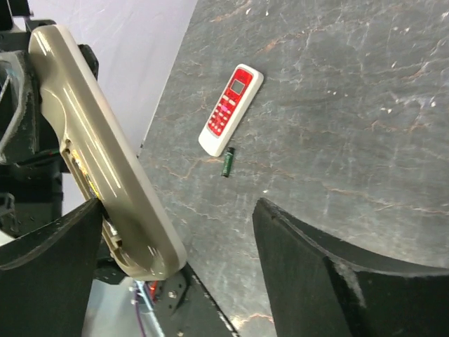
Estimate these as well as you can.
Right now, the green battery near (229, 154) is 11.4 in from the gripper tips.
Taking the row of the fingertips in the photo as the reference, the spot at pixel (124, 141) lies above it.
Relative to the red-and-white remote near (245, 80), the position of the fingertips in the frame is lower.
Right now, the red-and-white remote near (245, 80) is 12.1 in from the gripper tips.
